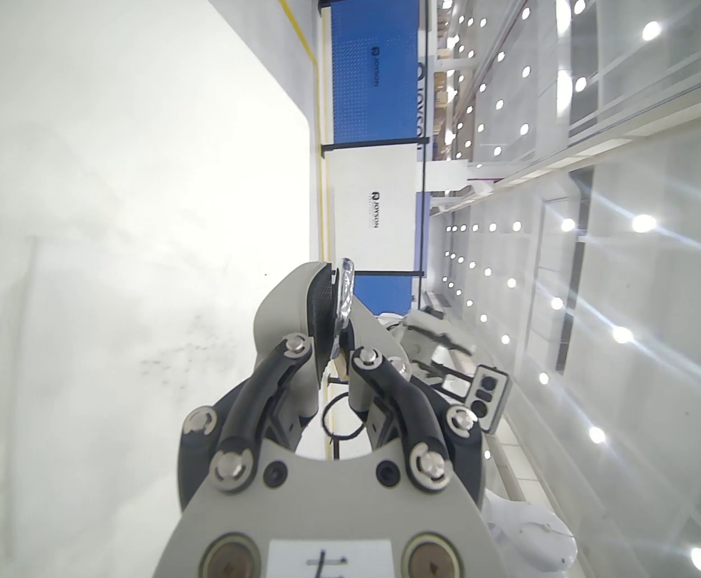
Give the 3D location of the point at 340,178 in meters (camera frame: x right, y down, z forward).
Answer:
(-0.115, -1.303, 3.140)

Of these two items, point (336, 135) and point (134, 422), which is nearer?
point (134, 422)

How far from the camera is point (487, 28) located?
696.3cm

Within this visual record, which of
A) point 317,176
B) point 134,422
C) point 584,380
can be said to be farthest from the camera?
point 584,380

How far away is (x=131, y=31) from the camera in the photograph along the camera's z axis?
18.4 centimetres

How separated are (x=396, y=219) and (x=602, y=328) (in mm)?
5171

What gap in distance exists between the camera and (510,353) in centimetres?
754.3

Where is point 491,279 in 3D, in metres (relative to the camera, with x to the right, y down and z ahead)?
(4.279, -0.298, 8.214)

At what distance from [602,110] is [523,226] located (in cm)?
296.1

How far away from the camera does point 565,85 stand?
5.230 m

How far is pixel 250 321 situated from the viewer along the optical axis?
399mm

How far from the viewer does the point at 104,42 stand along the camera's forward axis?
0.165m

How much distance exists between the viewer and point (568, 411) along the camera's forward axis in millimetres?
5893

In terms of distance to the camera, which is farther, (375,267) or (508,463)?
(508,463)

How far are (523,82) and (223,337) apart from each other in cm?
894.7

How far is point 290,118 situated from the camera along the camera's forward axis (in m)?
0.495

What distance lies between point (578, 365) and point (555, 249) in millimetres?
2623

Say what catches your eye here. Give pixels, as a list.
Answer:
- lock [344,286]
